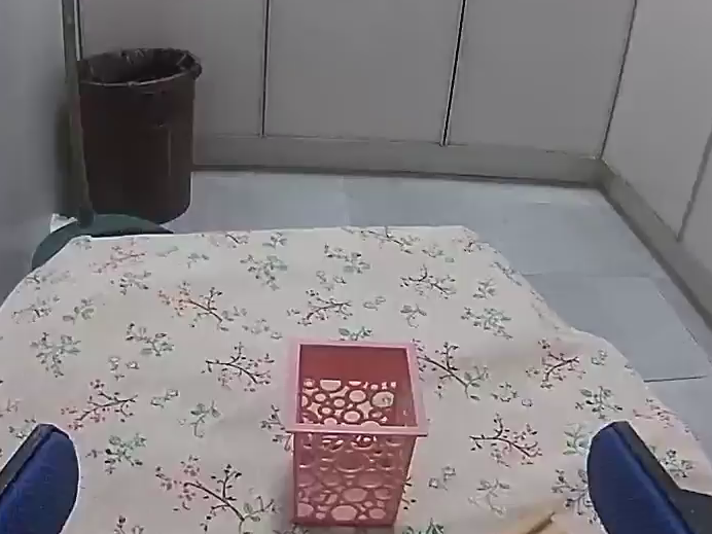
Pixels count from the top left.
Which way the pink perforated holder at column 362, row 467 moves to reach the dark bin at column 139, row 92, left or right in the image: left.
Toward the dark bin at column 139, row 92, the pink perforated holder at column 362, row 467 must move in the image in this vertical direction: up.
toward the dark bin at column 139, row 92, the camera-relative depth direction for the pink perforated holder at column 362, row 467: farther
